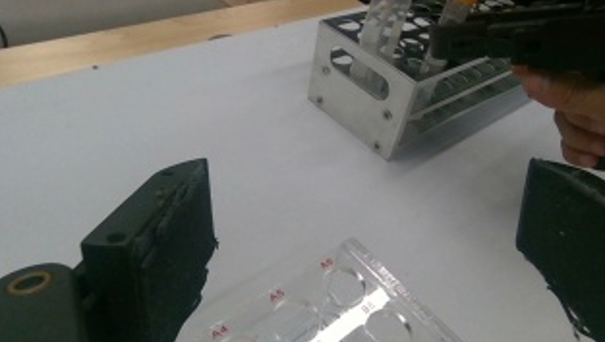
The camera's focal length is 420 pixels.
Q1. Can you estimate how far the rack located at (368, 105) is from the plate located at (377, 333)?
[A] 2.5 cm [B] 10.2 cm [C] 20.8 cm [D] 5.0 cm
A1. C

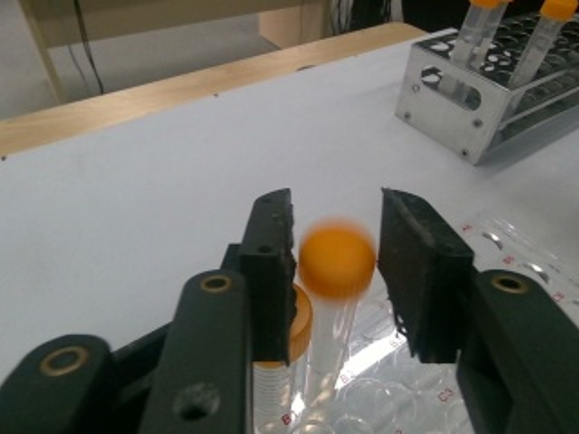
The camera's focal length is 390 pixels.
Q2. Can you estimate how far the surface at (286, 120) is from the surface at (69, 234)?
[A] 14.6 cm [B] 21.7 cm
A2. B

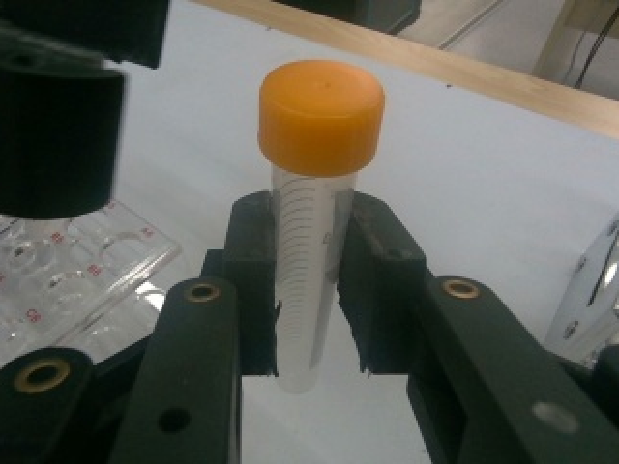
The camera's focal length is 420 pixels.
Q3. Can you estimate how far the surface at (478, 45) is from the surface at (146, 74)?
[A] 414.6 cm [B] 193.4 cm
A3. B

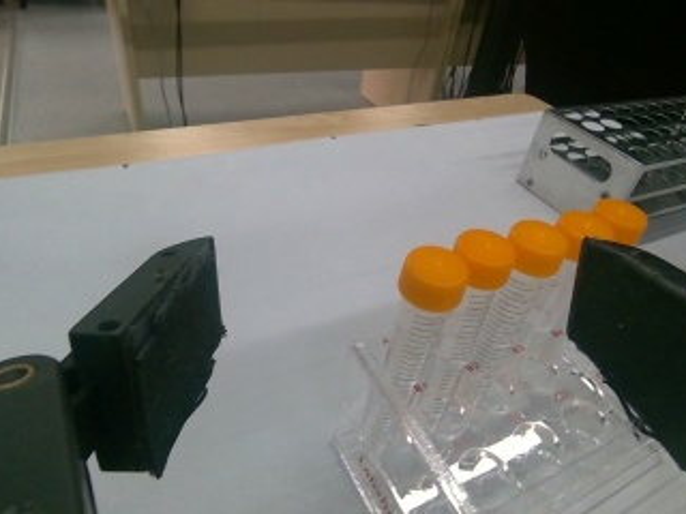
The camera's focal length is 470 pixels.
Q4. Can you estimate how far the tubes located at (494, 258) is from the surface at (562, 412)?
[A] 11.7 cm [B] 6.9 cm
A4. B

